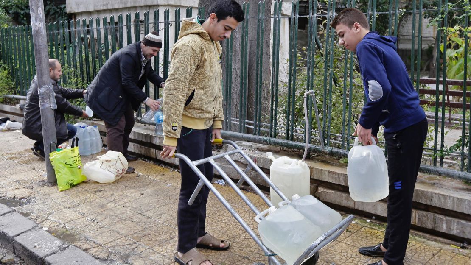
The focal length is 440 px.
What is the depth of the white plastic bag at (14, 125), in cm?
912.5
